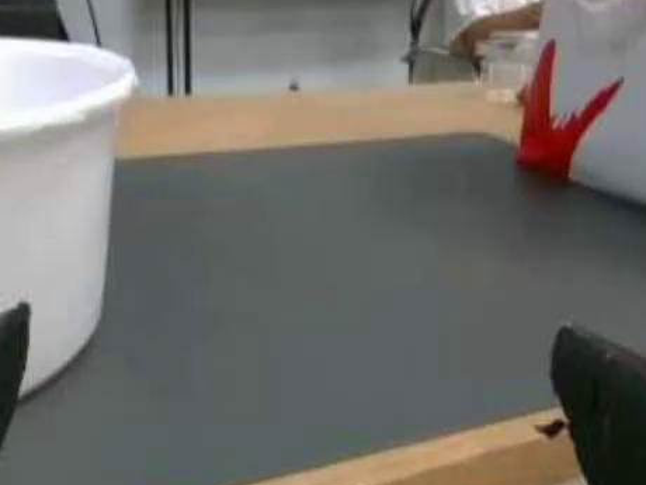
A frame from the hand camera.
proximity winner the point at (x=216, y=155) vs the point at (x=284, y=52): The point at (x=216, y=155).
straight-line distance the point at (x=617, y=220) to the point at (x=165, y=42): 280 centimetres.
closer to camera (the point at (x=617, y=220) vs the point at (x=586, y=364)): The point at (x=586, y=364).
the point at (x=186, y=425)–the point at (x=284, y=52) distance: 320 centimetres.
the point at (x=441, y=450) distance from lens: 30 centimetres.
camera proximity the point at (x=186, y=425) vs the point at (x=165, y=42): The point at (x=186, y=425).
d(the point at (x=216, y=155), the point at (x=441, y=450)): 38 centimetres.
